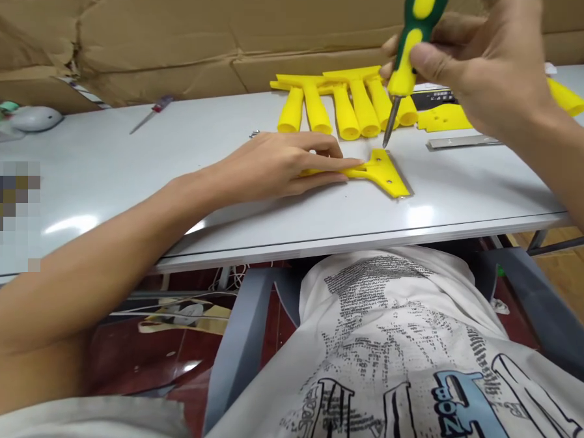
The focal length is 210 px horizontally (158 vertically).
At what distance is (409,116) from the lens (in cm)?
24.1

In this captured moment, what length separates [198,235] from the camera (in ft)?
0.91

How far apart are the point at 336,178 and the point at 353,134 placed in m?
0.10

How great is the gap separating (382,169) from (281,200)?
12.8 cm

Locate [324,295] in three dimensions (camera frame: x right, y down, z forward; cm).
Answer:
(6.6, 19.6, 41.5)

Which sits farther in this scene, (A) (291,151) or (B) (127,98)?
(B) (127,98)

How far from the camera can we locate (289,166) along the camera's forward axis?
19.1cm

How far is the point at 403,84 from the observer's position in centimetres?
14.8

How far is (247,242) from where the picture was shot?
260 mm

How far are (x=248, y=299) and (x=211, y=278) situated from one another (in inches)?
34.16

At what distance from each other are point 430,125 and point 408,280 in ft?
1.05

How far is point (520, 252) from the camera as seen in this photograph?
28.0 centimetres

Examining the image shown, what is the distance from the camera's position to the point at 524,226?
0.498 feet

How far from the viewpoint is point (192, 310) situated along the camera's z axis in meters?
0.98

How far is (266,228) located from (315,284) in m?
0.24

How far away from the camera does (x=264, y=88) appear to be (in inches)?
15.66

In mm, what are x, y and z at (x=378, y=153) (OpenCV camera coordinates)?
(105, -110, 238)

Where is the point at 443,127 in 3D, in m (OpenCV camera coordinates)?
(0.200, -0.169, 0.227)

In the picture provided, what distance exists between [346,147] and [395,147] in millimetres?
68
